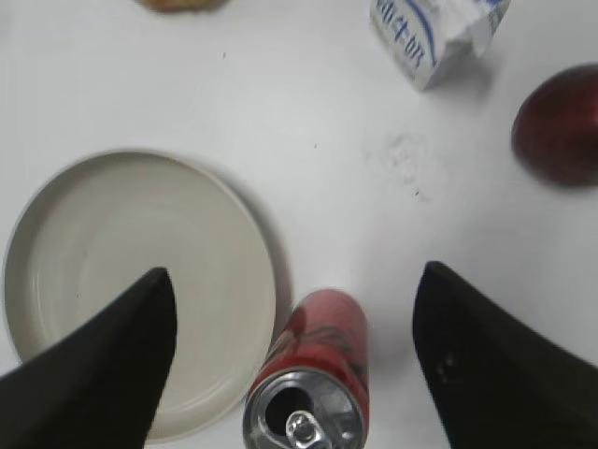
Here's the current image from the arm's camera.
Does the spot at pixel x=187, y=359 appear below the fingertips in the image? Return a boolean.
True.

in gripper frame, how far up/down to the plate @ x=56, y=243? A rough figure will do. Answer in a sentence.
For the arm to point straight at the plate @ x=56, y=243, its up/down shift in the gripper's frame is 10 cm down.

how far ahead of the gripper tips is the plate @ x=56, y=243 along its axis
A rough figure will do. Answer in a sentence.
Counting only the direction the gripper points, the plate @ x=56, y=243 is ahead of the jaw tips by 21 cm.

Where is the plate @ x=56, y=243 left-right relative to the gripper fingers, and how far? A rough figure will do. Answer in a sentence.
The off-center distance of the plate @ x=56, y=243 from the gripper centerline is 18 cm left.

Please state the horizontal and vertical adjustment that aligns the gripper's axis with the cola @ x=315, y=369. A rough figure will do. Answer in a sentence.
Centering the claw on the cola @ x=315, y=369 means moving it 1 cm right and 7 cm down.

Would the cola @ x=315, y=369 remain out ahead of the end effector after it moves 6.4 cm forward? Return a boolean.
False

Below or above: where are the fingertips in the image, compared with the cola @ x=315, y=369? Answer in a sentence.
The fingertips appear above the cola @ x=315, y=369 in the image.

